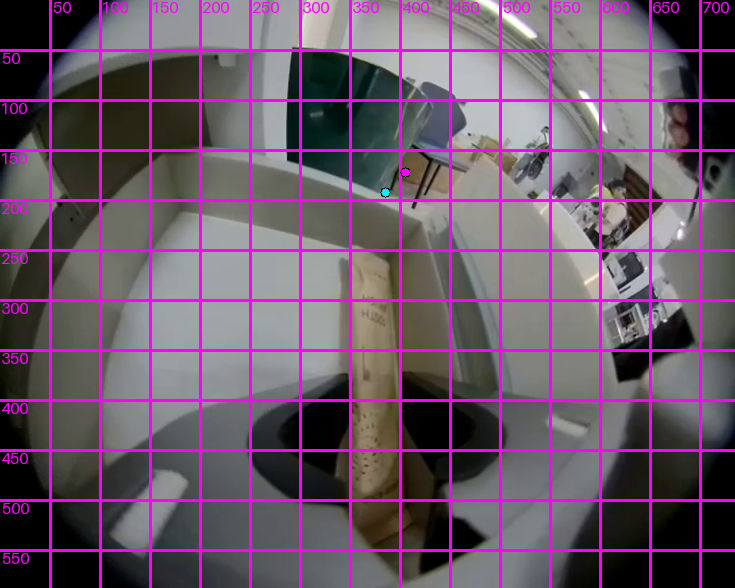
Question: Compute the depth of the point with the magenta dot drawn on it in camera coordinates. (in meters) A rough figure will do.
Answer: 1.3 meters.

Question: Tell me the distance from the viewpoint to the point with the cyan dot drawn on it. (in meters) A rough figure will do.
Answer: 1.2 meters, roughly.

